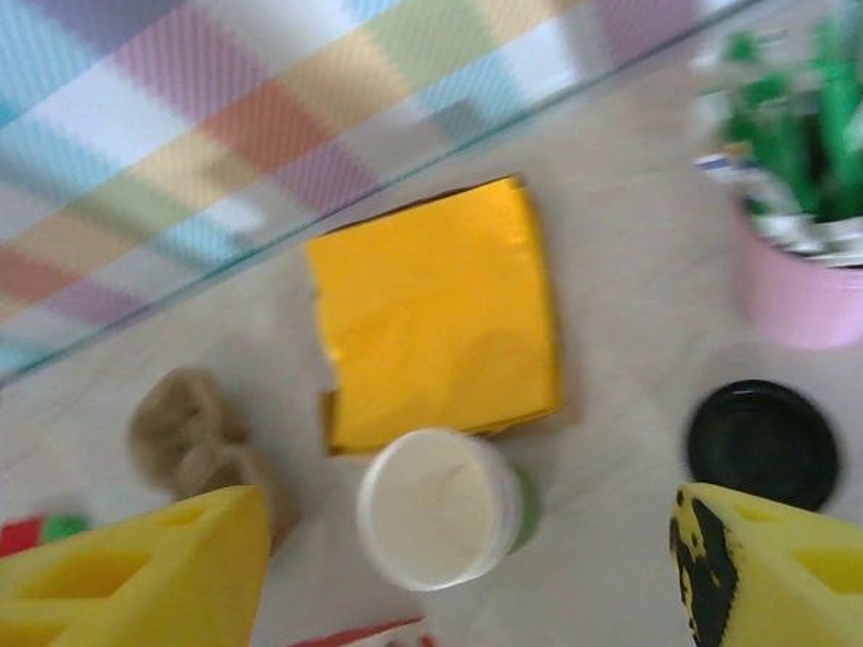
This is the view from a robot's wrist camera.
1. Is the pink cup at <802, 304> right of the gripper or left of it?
Pretty sure it's right.
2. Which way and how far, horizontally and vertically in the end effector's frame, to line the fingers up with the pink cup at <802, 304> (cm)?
The gripper should go 19.5 cm to the right and 7.4 cm down.
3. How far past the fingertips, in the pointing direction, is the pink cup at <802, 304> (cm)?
Close to 22.4 cm.
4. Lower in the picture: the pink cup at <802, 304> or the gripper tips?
The gripper tips are lower in the picture.
